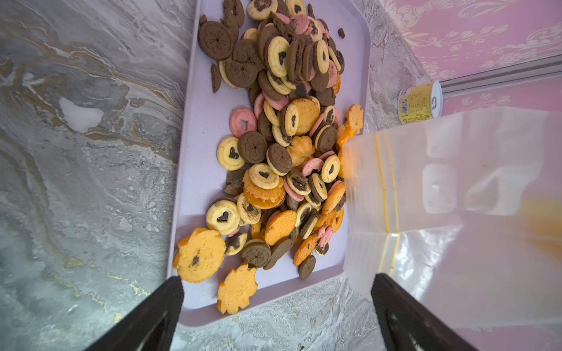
Camera distance of point column 123, row 268 in cm? Number only. Answer: 14.8
What depth does the camera see point column 305, row 211 at in cm? Number only. Answer: 23.1
Distance, point column 321, row 161 to point column 185, row 50 in cm? Number only. Answer: 16.5
Which of point column 185, row 50 or point column 342, row 84 is the shorter distance from the camera? Answer: point column 185, row 50
Any idea how far point column 305, row 211 is from point column 342, row 84 in cm? Number only. Answer: 19.5
i need the depth for point column 359, row 72
(Unit: cm) Number only. Answer: 32.7
Estimate how far from the lens point column 386, row 333 is. (Unit: cm) Number only. Answer: 8.5
